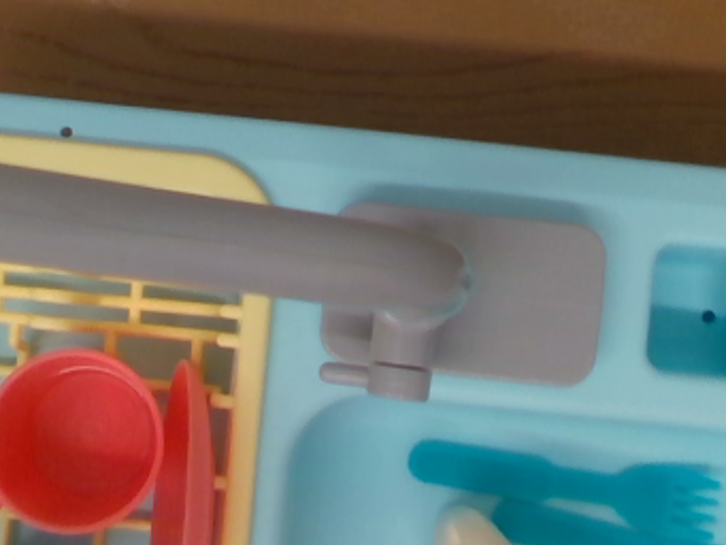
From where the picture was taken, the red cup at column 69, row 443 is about 0.452 metres away.
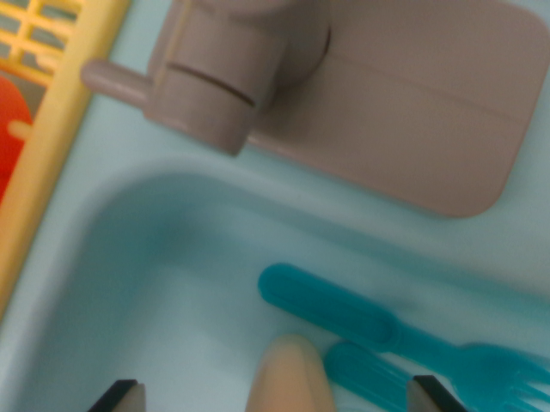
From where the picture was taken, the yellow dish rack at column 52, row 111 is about 0.129 metres away.
